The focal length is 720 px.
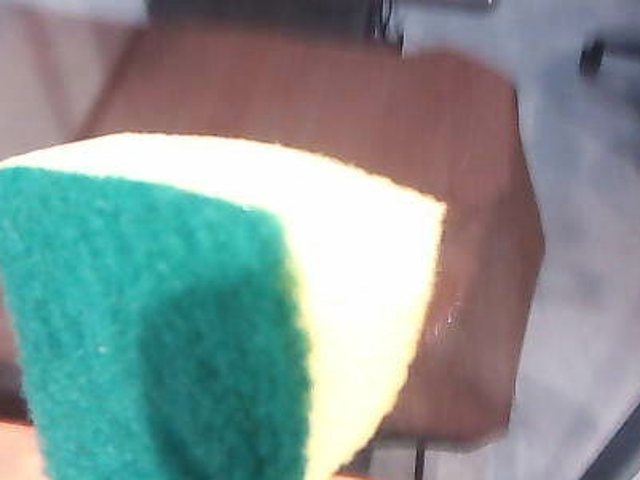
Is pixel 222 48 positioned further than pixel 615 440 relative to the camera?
Yes

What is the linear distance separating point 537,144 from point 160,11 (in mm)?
1161

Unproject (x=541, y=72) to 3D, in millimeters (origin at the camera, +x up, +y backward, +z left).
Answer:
(457, -1955, -605)

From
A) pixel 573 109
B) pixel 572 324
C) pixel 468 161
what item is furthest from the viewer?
pixel 573 109

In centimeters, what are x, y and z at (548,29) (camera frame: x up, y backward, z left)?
(61.3, -208.0, -66.4)

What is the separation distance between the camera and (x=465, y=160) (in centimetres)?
75.9

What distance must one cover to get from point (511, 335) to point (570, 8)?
5.895ft

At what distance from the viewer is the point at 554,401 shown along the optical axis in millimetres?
1368

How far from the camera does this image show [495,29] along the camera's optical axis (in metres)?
2.075

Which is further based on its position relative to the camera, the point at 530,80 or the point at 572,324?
the point at 530,80

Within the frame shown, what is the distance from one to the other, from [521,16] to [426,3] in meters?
1.362

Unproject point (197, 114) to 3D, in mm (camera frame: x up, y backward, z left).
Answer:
(137, -781, 133)

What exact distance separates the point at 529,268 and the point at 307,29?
1.337 ft

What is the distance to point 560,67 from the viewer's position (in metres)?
1.971

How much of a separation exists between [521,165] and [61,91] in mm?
505

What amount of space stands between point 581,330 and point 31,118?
112.5 centimetres

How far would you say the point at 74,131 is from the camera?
29.90 inches

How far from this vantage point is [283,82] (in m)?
0.817

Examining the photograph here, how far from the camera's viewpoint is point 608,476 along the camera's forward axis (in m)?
0.654

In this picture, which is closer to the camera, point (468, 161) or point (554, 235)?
point (468, 161)

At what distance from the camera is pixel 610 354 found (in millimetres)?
1431

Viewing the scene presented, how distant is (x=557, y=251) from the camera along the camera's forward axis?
158.3cm

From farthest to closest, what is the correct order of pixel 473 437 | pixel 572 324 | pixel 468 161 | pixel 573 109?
pixel 573 109, pixel 572 324, pixel 468 161, pixel 473 437
